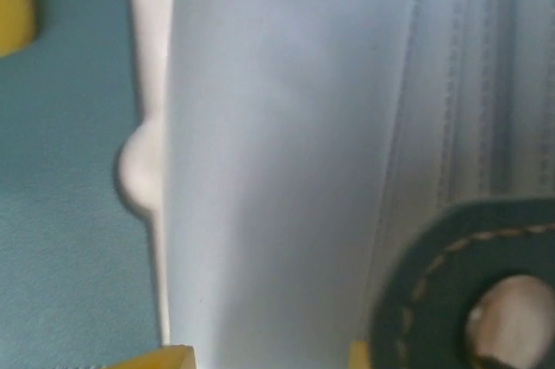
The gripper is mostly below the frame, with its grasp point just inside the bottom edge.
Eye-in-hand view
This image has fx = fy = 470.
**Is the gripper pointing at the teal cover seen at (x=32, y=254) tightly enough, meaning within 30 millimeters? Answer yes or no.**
No.

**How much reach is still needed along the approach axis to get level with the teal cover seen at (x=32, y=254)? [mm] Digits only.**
31

